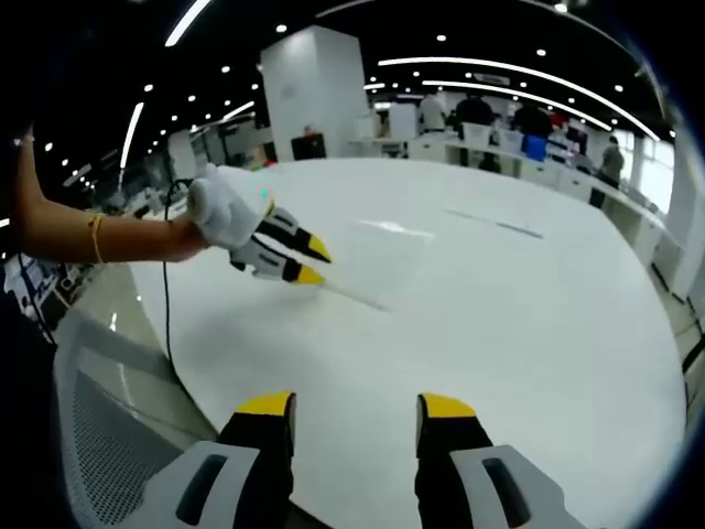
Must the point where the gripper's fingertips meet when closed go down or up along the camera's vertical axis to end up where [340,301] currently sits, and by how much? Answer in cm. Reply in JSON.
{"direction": "up", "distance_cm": 3.0}

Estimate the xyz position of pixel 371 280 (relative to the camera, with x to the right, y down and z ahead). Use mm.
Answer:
(24, -1, 315)

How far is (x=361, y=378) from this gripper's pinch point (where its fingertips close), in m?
0.089

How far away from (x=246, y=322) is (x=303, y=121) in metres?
2.544

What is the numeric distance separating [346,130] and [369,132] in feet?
2.209

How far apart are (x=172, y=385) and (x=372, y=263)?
1.103 ft

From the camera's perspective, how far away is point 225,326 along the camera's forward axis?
281 mm

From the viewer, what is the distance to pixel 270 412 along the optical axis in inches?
3.06

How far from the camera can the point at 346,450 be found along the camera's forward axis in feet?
0.513

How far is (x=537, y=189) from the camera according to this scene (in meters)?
0.557

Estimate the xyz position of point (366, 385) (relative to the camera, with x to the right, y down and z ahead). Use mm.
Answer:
(12, 97, 203)

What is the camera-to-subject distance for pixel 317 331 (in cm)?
26.1

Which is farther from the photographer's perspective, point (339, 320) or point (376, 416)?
point (339, 320)

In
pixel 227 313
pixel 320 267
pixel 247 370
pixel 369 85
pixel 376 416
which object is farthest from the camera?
pixel 369 85

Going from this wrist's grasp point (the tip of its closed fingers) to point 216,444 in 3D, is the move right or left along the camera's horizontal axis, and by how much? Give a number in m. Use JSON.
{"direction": "left", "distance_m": 0.055}

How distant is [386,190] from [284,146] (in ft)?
6.823

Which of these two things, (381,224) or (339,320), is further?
(381,224)

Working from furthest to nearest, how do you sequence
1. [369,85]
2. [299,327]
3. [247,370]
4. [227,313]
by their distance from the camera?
[369,85] > [227,313] > [299,327] > [247,370]

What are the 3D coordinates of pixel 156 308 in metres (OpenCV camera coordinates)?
(-0.386, 0.053, 0.335)

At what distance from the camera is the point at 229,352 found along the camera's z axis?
0.248 metres

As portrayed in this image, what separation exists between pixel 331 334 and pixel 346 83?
3.210 m

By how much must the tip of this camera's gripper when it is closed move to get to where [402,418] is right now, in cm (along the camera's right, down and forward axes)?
(3.1, 6.2, 4.5)

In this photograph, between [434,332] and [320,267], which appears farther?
[320,267]

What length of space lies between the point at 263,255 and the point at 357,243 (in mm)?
183

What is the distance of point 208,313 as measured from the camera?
12.04 inches

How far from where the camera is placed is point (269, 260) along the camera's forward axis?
254 mm

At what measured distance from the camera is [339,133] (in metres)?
2.432
